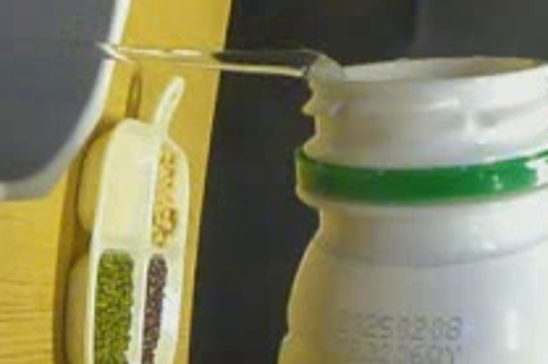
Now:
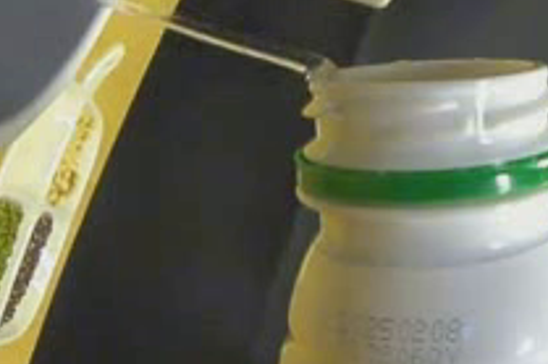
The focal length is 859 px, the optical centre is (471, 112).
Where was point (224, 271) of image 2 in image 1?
hidden
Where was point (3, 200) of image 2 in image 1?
[109, 253]
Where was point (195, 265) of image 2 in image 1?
hidden
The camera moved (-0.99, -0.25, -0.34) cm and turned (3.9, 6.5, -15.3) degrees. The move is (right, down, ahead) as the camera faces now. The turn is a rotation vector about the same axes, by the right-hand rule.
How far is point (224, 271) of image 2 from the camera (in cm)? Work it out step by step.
In image 1: hidden, so can't triangulate
Depth ≈ 68.1 cm
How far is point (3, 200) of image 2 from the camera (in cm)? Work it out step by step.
In image 1: (109, 253)
Lens distortion: too large to triangulate
Depth ≈ 32.7 cm
